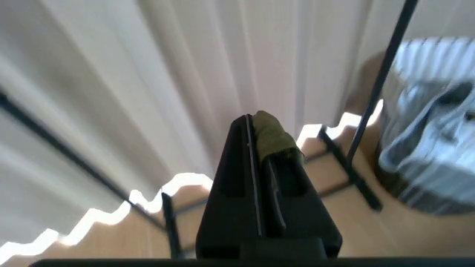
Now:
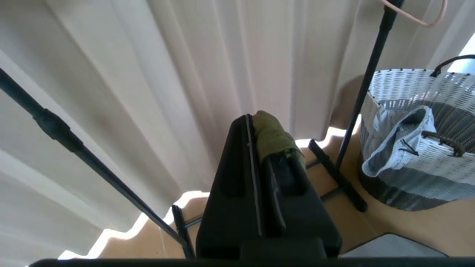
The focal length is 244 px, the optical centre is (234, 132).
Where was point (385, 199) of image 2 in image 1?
[405, 199]
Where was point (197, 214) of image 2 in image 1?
[188, 201]
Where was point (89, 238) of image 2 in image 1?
[70, 220]
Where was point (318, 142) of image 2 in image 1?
[329, 130]
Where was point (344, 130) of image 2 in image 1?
[360, 117]
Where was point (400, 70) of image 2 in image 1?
[439, 39]
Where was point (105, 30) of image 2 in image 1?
out of view
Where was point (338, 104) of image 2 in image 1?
[354, 86]
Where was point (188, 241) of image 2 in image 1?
[174, 231]
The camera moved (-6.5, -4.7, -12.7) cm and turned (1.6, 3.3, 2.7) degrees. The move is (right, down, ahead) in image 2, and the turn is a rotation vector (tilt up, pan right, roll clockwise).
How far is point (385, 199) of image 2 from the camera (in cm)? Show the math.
Same point in image 1: (405, 199)
Lens distortion: small
Corrected for the turn = (405, 199) rotated by (-1.6, -3.3, -2.7) degrees = (389, 196)
Shift in x = 389 - 385 = 4 px, too small to triangulate
Depth ≈ 97.4 cm
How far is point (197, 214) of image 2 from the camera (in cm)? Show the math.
Same point in image 1: (188, 201)
Lens distortion: small
Corrected for the turn = (188, 201) rotated by (-1.6, -3.3, -2.7) degrees = (176, 212)
Shift in x = 176 - 197 = -21 px
Pixels from centre = 176 - 234 = -58 px
Depth = (focal length * move right - pixels from centre * move ahead) / shift = (244 * (-6.5) - (-58) * (-12.7)) / (-21) = (-1586 - 736.6) / (-21) = -2322.6 / (-21) = 110.6 cm
